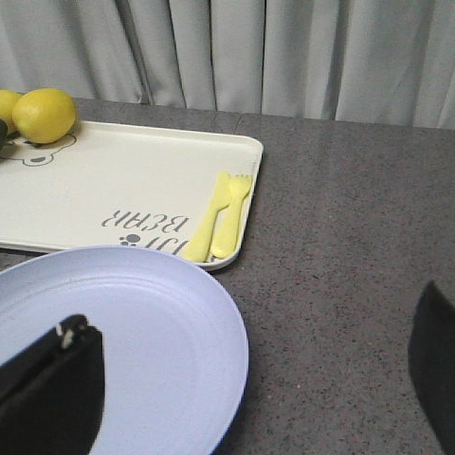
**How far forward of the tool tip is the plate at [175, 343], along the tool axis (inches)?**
7.7 inches

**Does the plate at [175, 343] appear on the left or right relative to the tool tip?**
Left

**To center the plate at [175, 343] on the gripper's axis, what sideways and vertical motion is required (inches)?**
Left 2.2 inches, down 5.5 inches

